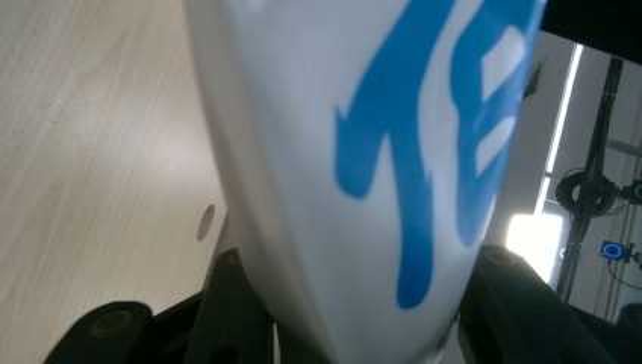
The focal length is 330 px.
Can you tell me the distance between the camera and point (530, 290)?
2.68 inches

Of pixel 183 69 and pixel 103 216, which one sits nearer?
pixel 103 216

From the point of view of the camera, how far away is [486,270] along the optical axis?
2.92 inches

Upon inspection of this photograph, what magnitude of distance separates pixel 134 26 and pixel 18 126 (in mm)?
89

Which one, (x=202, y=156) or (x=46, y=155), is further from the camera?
(x=202, y=156)

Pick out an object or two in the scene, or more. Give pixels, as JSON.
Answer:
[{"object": "white pouch", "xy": [356, 152]}]

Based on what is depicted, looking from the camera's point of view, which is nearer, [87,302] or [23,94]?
[23,94]

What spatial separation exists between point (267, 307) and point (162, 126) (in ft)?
0.759

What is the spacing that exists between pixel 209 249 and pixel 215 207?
7.5 cm

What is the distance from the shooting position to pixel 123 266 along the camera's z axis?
25.7cm

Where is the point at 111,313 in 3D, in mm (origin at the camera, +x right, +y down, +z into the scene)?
(-41, 26, 64)

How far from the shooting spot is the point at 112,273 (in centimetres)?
24.4

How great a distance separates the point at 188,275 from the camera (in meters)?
0.436

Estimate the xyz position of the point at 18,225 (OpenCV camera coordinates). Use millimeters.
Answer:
(-138, 20, 150)

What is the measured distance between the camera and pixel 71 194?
0.178 meters

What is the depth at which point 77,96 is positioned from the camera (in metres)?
0.163

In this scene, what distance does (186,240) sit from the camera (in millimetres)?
391

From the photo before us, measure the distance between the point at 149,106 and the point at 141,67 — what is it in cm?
3.0
